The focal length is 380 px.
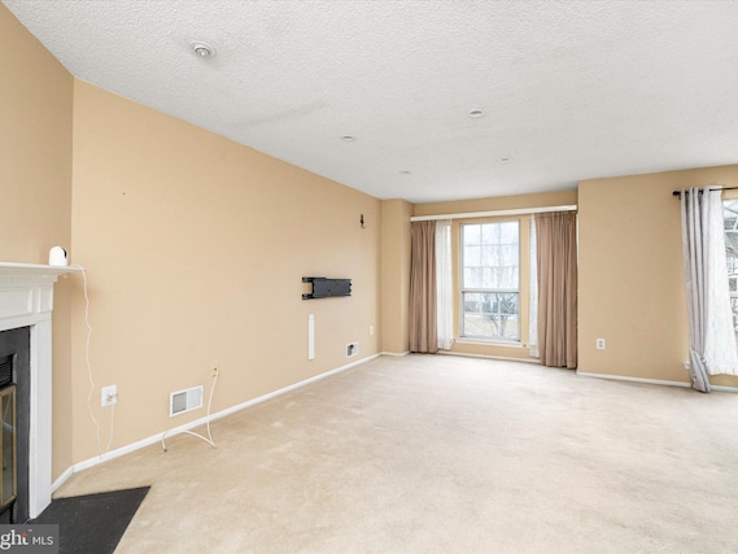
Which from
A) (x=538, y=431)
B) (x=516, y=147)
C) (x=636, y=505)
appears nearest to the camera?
(x=636, y=505)

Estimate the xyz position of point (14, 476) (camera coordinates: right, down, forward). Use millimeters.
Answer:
(-1707, 967, 1904)

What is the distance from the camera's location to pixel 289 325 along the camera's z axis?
4.09 meters

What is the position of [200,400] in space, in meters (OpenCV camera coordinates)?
(-1.37, 1.01, 3.16)

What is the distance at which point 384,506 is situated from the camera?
6.60 ft

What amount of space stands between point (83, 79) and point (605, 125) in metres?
3.73

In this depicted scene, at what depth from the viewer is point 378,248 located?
5.94 m

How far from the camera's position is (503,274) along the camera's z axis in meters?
5.68

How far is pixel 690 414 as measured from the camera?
129 inches

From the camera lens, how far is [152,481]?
7.53ft

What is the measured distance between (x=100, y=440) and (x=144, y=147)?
201 cm

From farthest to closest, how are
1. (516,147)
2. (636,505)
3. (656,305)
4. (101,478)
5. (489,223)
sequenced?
(489,223), (656,305), (516,147), (101,478), (636,505)

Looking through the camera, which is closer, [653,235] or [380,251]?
[653,235]

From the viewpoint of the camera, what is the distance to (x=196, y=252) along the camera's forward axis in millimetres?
3139

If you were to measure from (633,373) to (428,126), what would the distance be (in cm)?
383

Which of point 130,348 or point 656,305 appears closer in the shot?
point 130,348

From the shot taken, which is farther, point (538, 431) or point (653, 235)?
point (653, 235)

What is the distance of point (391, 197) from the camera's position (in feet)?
19.2

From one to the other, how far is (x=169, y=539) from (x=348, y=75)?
8.60 feet

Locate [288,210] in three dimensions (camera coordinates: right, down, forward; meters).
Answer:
(-0.85, -0.70, 4.07)

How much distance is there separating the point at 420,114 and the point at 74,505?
126 inches

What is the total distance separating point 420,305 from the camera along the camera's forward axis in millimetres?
6025

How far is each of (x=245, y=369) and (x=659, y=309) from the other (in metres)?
4.62
